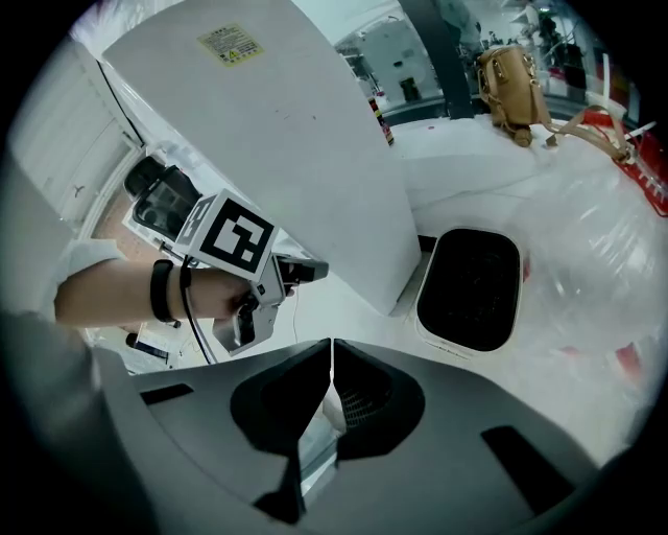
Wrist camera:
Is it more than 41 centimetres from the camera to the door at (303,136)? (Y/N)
N
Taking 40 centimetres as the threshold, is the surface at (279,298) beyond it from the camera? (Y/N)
N
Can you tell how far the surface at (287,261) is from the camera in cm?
Roughly 18.5 centimetres
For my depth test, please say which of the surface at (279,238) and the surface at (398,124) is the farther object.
The surface at (398,124)
